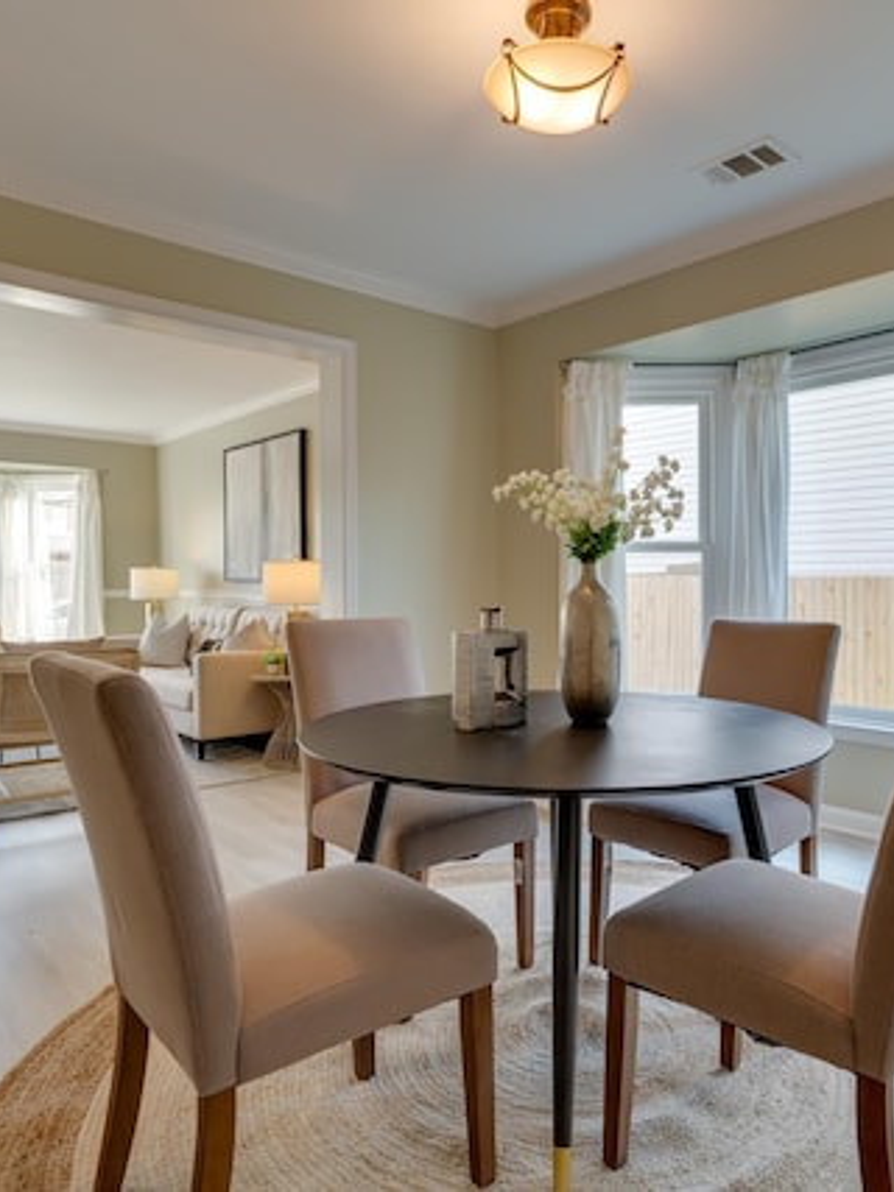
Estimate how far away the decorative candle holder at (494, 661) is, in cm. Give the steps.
Endpoints: (490, 607), (489, 729)
Physical span ≈ 26.6 cm
Span in the image = sqrt((490 - 489)^2 + (729 - 607)^2) = 122 px
Focal length ≈ 810 px
Depth = focal length * physical span / span in the image = 810 * 26.6 / 122 = 176.6 cm
